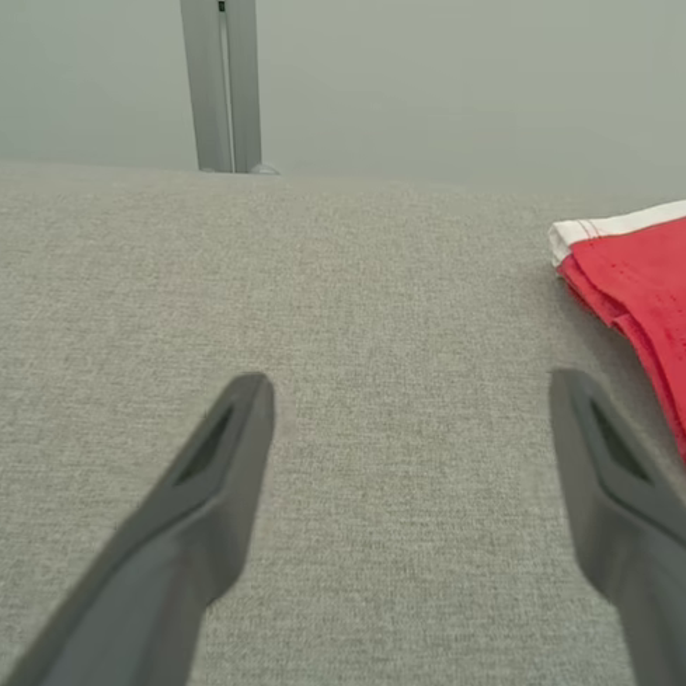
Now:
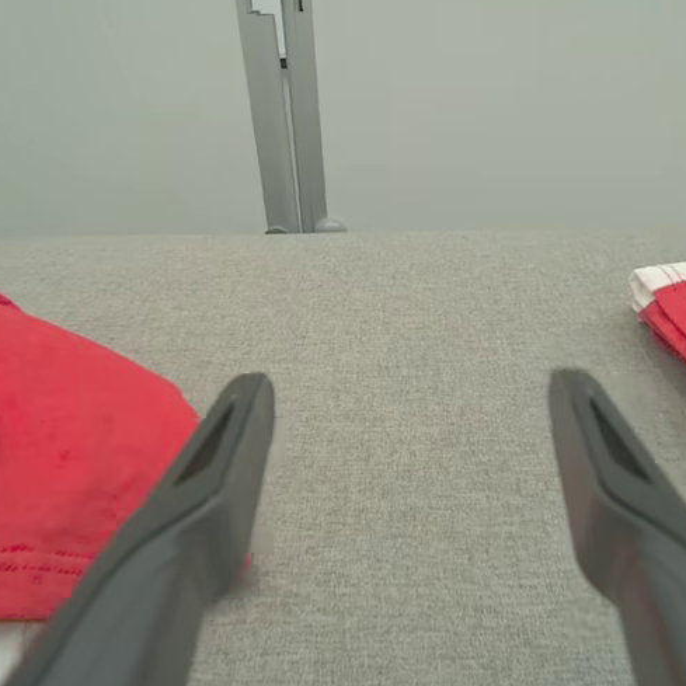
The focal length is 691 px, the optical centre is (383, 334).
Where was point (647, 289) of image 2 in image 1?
[564, 243]
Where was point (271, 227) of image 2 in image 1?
[201, 166]
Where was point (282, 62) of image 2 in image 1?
[220, 5]
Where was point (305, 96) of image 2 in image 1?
[242, 38]
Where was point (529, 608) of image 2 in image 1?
[417, 544]
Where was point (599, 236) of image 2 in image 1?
[528, 194]
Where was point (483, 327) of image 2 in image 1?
[401, 273]
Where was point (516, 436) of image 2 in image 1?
[423, 380]
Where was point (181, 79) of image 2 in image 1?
[112, 6]
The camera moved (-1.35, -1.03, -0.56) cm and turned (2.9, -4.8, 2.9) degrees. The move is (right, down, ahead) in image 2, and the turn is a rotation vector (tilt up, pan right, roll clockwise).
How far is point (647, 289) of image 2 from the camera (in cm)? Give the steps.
Match in image 1: (564, 243)
Lens distortion: small
Corrected for the turn = (564, 243) rotated by (-2.9, 4.8, -2.9) degrees = (622, 266)
Disparity in x = 622 - 647 = -25 px
Pixels from centre = 622 - 383 = 239 px
Depth = (focal length * move right - pixels from centre * move ahead) / disparity = (691 * (-1.35) - 239 * (-0.56)) / (-25) = (-932.85 - (-133.84)) / (-25) = -799.01 / (-25) = 32.0 cm
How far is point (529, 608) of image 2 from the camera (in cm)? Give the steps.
Match in image 1: (417, 544)
Lens distortion: small
Corrected for the turn = (417, 544) rotated by (-2.9, 4.8, -2.9) degrees = (488, 581)
Disparity in x = 488 - 529 = -41 px
Pixels from centre = 488 - 383 = 105 px
Depth = (focal length * move right - pixels from centre * move ahead) / disparity = (691 * (-1.35) - 105 * (-0.56)) / (-41) = (-932.85 - (-58.8)) / (-41) = -874.05 / (-41) = 21.3 cm
